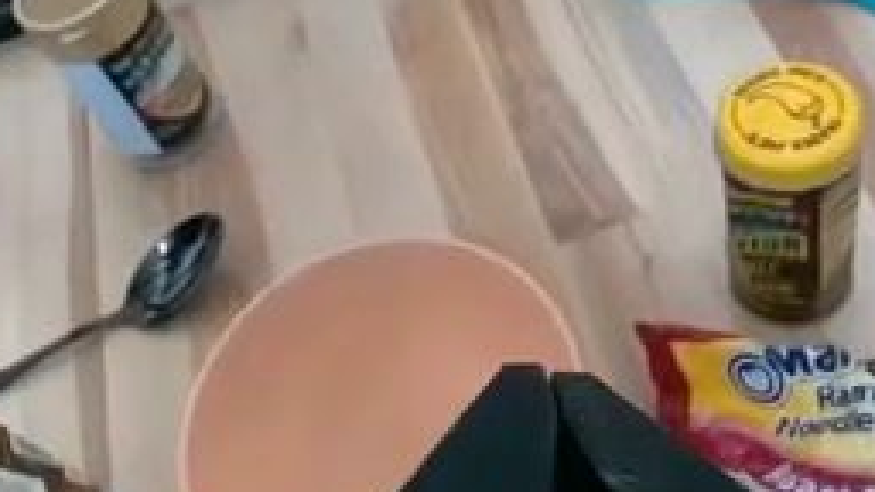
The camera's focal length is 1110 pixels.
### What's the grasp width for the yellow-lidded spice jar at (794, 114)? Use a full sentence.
Edge to edge, the yellow-lidded spice jar at (794, 114) spans 0.046 meters.

